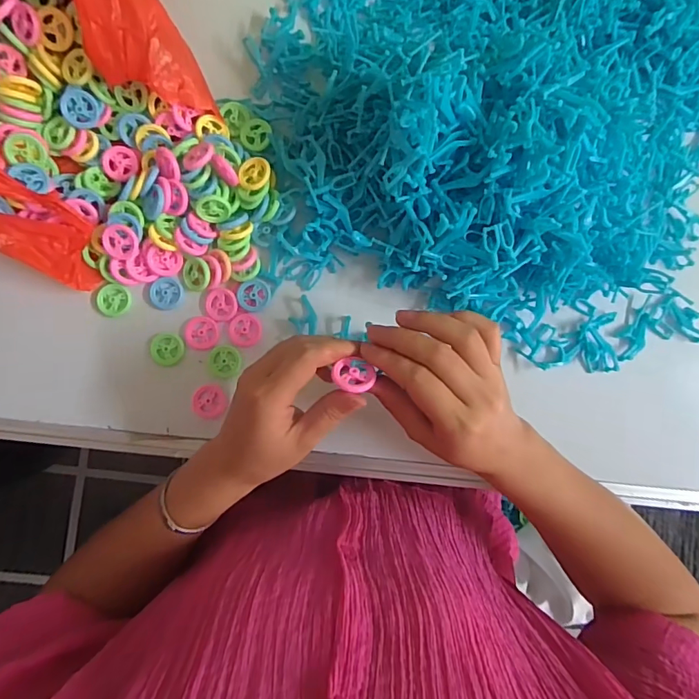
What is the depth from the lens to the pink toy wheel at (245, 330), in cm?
41.1
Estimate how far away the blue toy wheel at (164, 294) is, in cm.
41.1
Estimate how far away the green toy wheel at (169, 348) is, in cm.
40.9
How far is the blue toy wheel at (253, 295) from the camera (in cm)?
41.0
